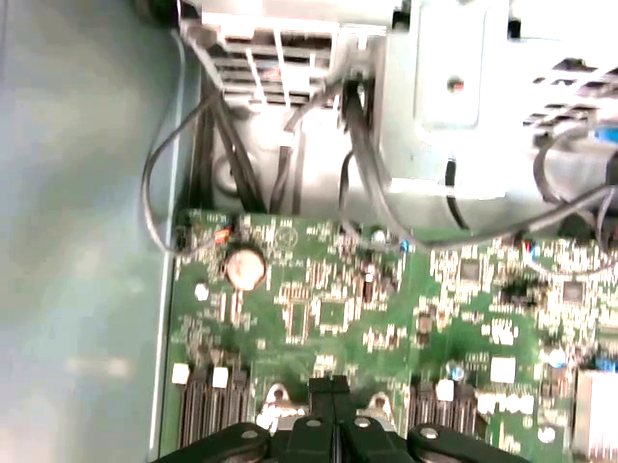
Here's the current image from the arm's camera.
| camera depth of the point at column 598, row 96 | 0.171 metres |
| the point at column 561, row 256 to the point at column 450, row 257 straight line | 0.062 metres |
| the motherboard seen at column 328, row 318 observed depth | 0.210 metres |
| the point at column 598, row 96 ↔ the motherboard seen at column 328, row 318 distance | 0.166 metres |
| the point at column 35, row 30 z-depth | 0.099 metres |
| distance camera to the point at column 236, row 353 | 0.208 metres |
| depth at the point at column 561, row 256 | 0.210 metres |
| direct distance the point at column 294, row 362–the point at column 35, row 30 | 0.177 metres |
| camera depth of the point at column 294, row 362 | 0.209 metres |
